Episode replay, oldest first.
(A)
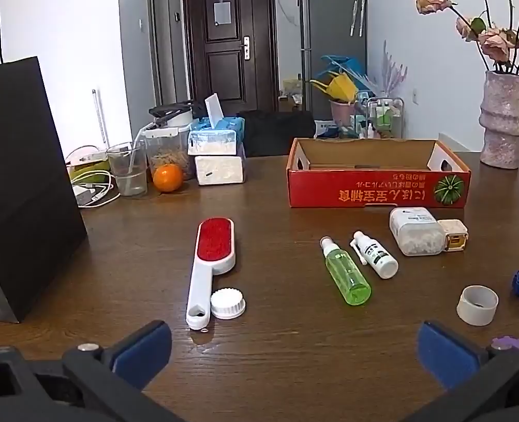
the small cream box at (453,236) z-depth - 50.2 centimeters.
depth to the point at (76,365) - 7.9 centimeters.
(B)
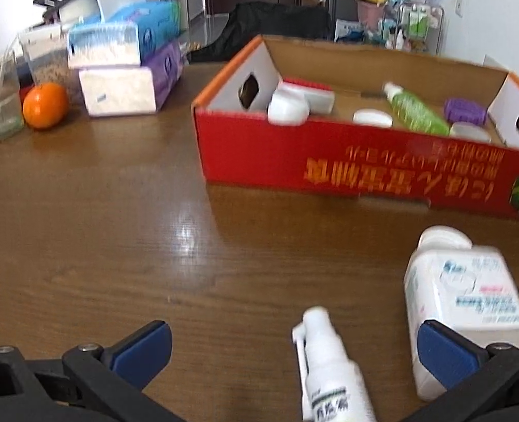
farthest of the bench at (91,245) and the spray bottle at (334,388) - The bench.
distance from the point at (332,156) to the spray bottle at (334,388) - 17.6 centimeters.
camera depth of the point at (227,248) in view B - 27.2 centimeters.
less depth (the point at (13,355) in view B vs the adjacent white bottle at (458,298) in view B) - The point at (13,355) in view B.
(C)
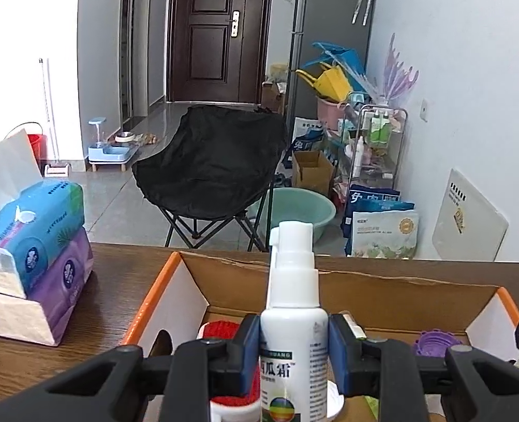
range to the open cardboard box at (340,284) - 35.4 centimeters.
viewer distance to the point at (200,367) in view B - 20.2 centimeters.
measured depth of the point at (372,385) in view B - 18.7 centimeters.
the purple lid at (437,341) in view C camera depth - 32.8 centimeters.
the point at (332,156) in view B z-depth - 28.5 centimeters.
